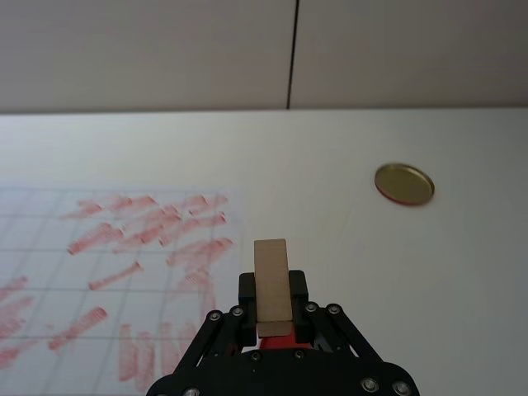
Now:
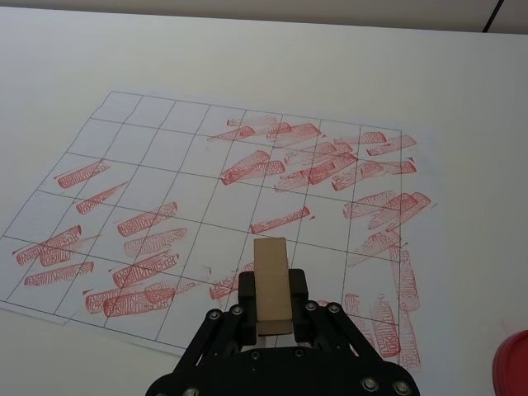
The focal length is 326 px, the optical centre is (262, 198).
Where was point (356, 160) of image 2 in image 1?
[180, 220]
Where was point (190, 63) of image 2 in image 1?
[49, 156]
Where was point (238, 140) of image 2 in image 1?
[87, 217]
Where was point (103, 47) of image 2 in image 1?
out of view
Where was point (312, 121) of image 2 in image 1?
[148, 193]
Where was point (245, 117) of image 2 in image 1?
[94, 197]
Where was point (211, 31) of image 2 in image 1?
[71, 127]
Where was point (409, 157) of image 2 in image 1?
[221, 212]
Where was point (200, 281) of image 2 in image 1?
[41, 337]
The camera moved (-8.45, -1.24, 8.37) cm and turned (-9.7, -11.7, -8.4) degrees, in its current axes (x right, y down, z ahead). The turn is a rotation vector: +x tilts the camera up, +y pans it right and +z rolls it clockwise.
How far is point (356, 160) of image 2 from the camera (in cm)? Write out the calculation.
In image 1: (180, 220)
Lens distortion: small
Without the rotation = (180, 220) rotated by (9.7, 11.7, 8.4) degrees = (250, 158)
Shift in x = 250 - 356 = -106 px
Pixels from centre = 250 - 262 = -12 px
Depth = (focal length * move right - pixels from centre * move ahead) / shift = (326 * (-8.45) - (-12) * 8.37) / (-106) = (-2754.7 - (-100.44)) / (-106) = -2654.26 / (-106) = 25.0 cm
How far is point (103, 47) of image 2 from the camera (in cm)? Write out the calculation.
In image 1: out of view, so can't triangulate
Depth ~ 34.0 cm
